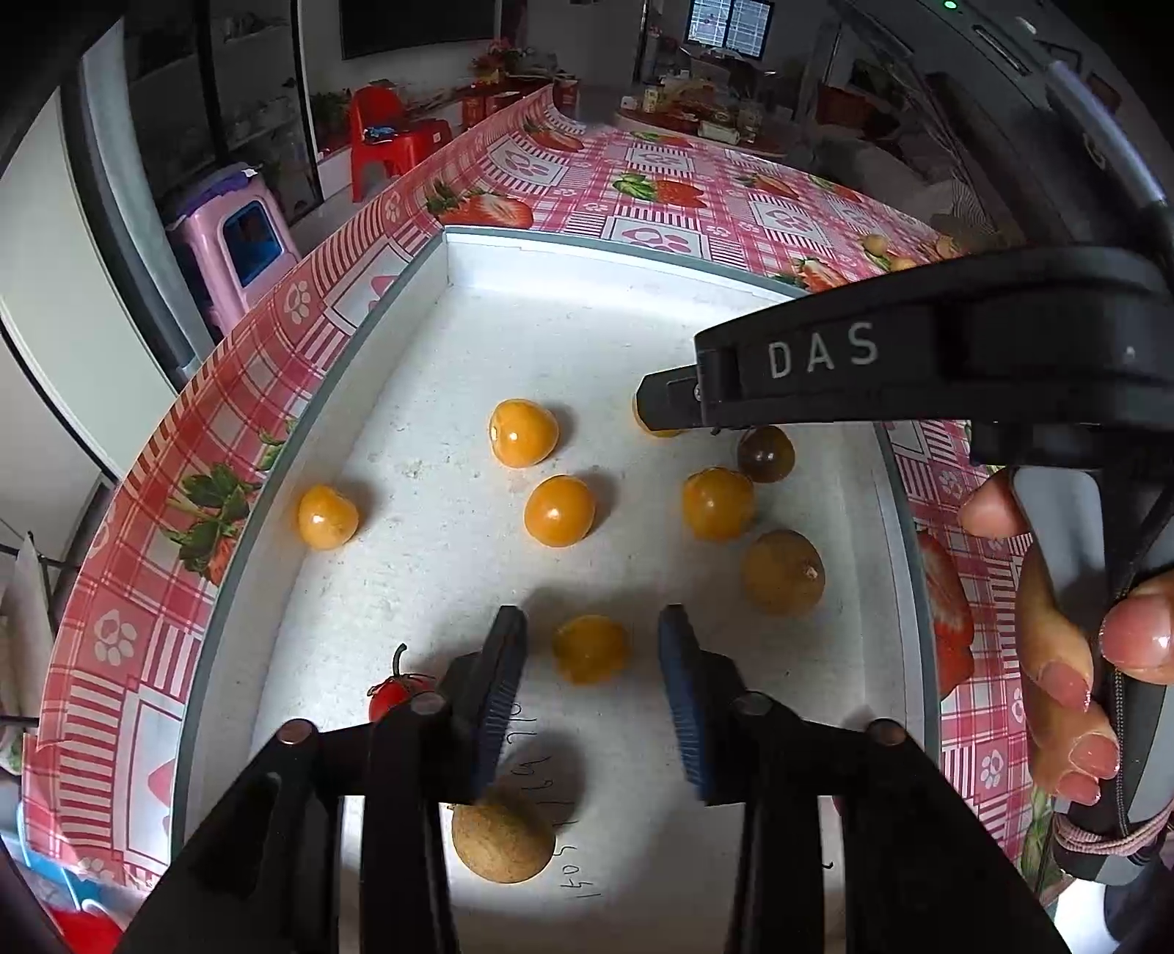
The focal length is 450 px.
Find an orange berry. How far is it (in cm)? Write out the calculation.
Pixel: (591, 650)
Opposite edges: (555, 658), (629, 638)
Size in the image = √((629 - 555)² + (658 - 638)²) = 77 px
Real size ≈ 2.0 cm
Distance = focal length · real size / size in the image = 450 · 2.0 / 77 = 11.7 cm
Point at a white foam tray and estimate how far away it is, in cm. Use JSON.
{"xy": [412, 309], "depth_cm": 18.2}
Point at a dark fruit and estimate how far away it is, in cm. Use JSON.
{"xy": [765, 453], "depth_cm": 15.7}
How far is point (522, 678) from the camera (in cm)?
12.3
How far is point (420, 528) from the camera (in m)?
0.145
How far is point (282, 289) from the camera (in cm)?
13.6
